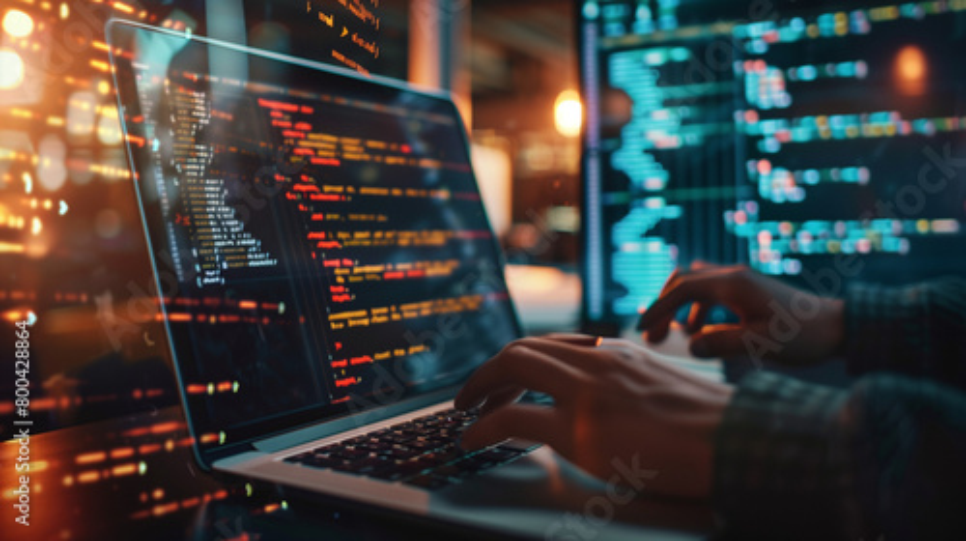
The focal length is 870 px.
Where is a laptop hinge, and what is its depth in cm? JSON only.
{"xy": [350, 422], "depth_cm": 60.9}
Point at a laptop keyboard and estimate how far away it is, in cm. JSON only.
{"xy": [414, 453], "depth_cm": 53.1}
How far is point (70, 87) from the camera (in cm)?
70.8
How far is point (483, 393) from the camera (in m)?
0.55
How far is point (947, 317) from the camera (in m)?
0.69
